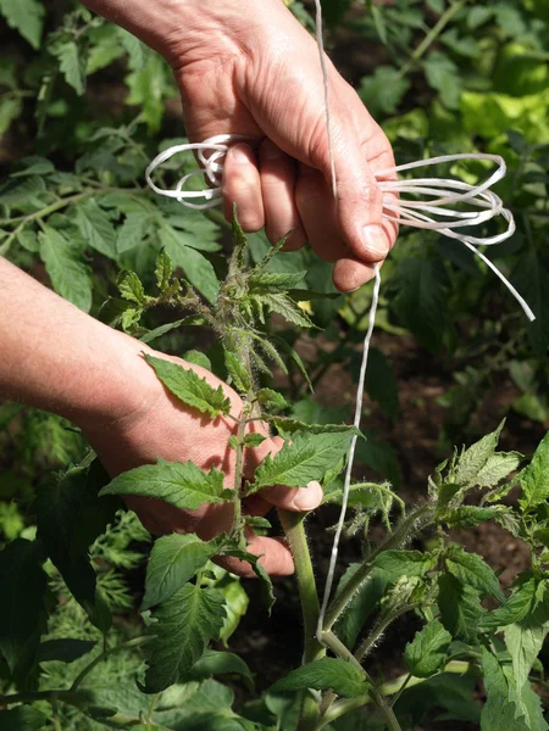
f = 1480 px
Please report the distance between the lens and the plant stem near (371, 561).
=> About 0.718 m
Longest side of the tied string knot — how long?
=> About 0.201 m
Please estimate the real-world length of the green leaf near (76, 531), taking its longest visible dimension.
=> About 0.082 m
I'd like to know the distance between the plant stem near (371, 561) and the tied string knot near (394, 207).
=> About 0.204 m
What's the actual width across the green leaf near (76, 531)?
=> About 0.039 m
